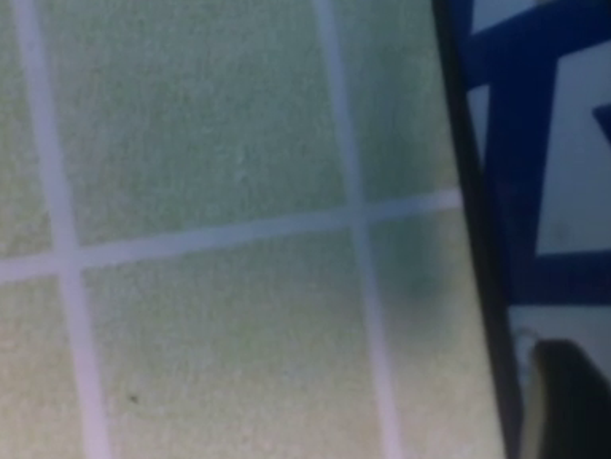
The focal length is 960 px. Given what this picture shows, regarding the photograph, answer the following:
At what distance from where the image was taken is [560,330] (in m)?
0.127

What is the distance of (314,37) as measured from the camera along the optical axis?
138 mm

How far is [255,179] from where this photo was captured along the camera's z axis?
133mm

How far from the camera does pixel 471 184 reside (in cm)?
14.4

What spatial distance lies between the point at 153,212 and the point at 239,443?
0.108 feet

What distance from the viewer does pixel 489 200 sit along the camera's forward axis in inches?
5.59

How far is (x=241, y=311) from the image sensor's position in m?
0.131

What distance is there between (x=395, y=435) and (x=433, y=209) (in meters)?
0.034

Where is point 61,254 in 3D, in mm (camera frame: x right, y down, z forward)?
(-30, 3, 122)

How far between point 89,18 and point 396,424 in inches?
2.74

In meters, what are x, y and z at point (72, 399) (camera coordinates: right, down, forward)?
(-0.029, 0.021, 0.122)

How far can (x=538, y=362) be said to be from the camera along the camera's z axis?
11.2 cm

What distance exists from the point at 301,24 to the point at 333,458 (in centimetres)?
6.1

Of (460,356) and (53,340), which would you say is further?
(460,356)

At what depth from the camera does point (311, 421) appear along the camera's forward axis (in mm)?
133

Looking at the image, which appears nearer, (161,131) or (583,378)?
(583,378)

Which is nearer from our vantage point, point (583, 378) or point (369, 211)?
point (583, 378)

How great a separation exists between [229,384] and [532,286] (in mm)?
44

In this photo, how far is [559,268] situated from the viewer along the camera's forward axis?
12.6 cm

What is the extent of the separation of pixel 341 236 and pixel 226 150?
20 millimetres

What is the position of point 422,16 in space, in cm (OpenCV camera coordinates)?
(1.8, -3.2, 14.5)
